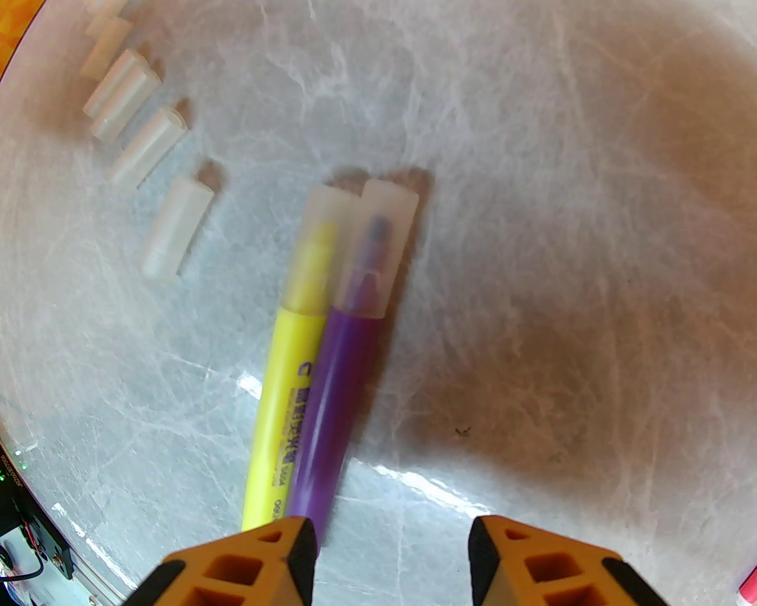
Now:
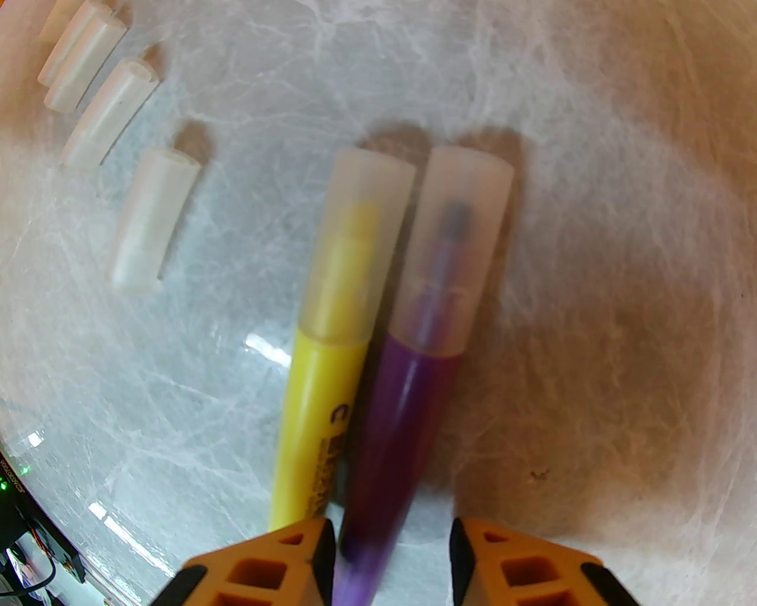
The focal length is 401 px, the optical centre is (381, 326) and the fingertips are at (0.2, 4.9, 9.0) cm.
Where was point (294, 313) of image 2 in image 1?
[278, 301]
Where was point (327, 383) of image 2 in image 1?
[297, 344]
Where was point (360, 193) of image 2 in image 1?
[325, 215]
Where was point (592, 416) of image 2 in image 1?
[500, 380]
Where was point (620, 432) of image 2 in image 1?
[527, 395]
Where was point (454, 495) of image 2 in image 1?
[396, 450]
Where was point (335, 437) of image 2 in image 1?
[302, 389]
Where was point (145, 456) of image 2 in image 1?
[150, 429]
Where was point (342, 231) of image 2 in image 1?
[311, 239]
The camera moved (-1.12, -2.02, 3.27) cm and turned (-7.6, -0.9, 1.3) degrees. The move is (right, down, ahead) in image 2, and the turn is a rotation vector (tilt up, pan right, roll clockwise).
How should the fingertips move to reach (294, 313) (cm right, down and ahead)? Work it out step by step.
Same point in image 1: (278, 301)
Lens distortion: small
With the camera's turn undone = (278, 301) rotated by (7.6, 0.9, -1.3) degrees = (282, 249)
Parallax in y = 249 - 313 = -64 px
Pixels from centre = 249 - 326 = -77 px
Depth = (focal length × move down - pixels from centre × move ahead) / parallax = (401 × (-2.02) - (-77) × 3.27) / (-64) = (-810.02 - (-251.79)) / (-64) = -558.23 / (-64) = 8.7 cm
Right of the camera = (x - centre x) × depth / focal length = (294 - 381) × 8.7 / 401 = -1.9 cm
Down from the camera = (y - centre y) × depth / focal length = (313 - 326) × 8.7 / 401 = -0.3 cm
Offset = (right, down, depth) - fingertips = (-1.9, -0.3, 8.7) - (0.2, 4.9, 9.0) = (-2.1, -5.2, -0.3) cm
Between the fingers? no
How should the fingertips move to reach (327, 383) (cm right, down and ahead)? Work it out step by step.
Same point in image 1: (297, 344)
Lens distortion: small
With the camera's turn undone = (297, 344) rotated by (7.6, 0.9, -1.3) degrees = (303, 293)
Parallax in y = 293 - 383 = -90 px
Pixels from centre = 293 - 326 = -33 px
Depth = (focal length × move down - pixels from centre × move ahead) / parallax = (401 × (-2.02) - (-33) × 3.27) / (-90) = (-810.02 - (-107.91)) / (-90) = -702.11 / (-90) = 7.8 cm
Right of the camera = (x - centre x) × depth / focal length = (327 - 381) × 7.8 / 401 = -1.1 cm
Down from the camera = (y - centre y) × depth / focal length = (383 - 326) × 7.8 / 401 = 1.1 cm
Offset = (right, down, depth) - fingertips = (-1.1, 1.1, 7.8) - (0.2, 4.9, 9.0) = (-1.3, -3.8, -1.2) cm
Between the fingers? no
